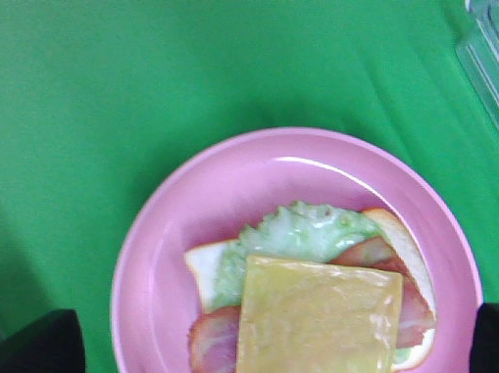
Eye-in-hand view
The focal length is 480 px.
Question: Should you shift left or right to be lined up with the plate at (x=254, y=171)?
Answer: Hmm, left.

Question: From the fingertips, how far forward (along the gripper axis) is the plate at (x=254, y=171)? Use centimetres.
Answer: Around 17.9 centimetres forward.

